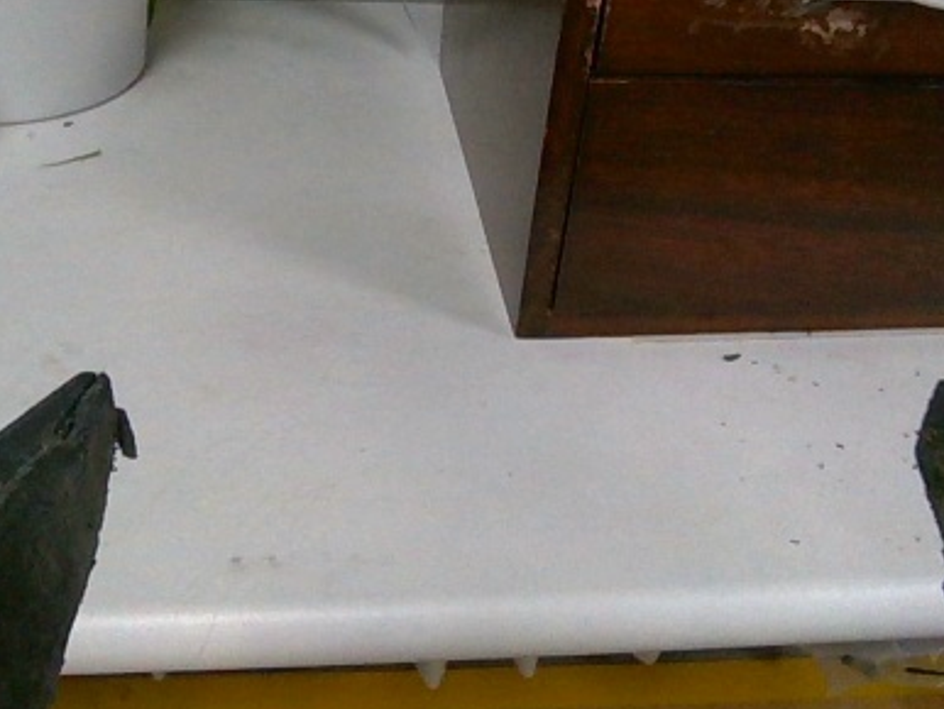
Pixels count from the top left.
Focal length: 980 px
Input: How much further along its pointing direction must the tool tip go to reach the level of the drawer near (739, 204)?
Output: About 23.5 cm
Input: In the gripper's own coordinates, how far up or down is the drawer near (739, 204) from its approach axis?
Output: Down: 10.0 cm
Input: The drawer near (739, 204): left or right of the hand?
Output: Right
